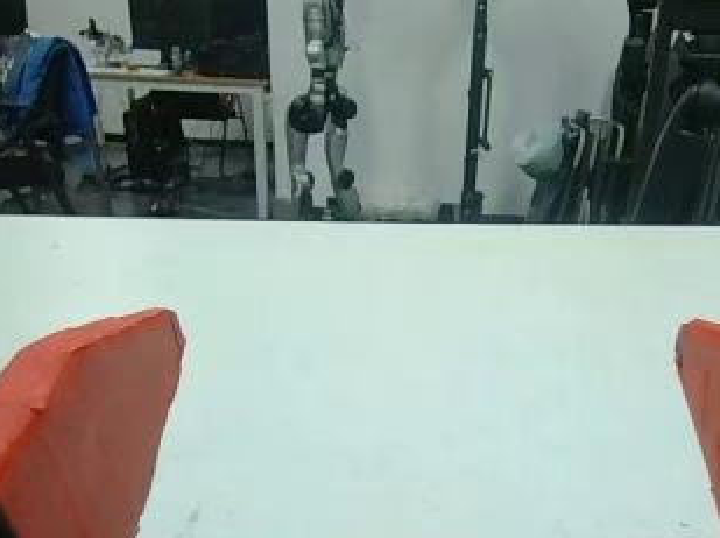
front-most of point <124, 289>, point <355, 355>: point <355, 355>
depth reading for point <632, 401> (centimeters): 32.5
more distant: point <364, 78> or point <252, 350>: point <364, 78>
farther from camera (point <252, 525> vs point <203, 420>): point <203, 420>
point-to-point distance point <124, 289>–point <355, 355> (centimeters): 18.9
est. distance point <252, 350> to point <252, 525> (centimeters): 16.0
